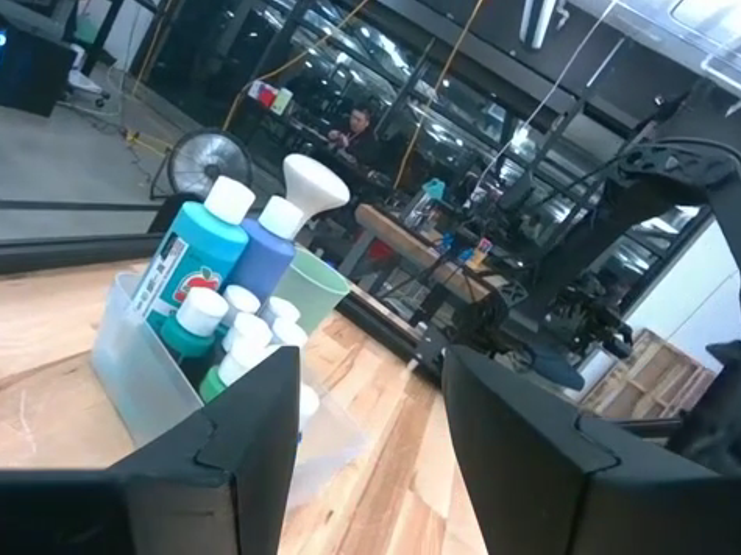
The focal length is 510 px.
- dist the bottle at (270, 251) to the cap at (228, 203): 0.05 meters
